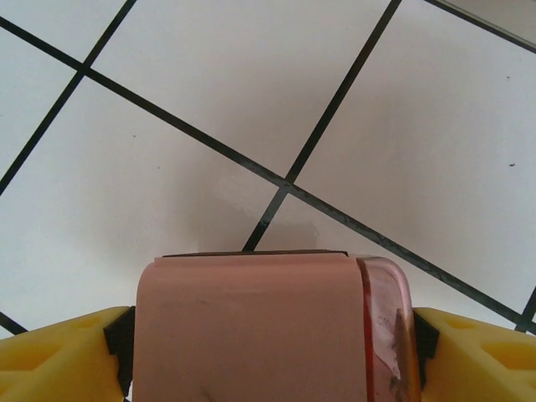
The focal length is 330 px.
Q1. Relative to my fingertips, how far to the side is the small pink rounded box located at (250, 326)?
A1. 0.5cm left

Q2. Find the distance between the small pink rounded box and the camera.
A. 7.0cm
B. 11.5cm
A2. A. 7.0cm

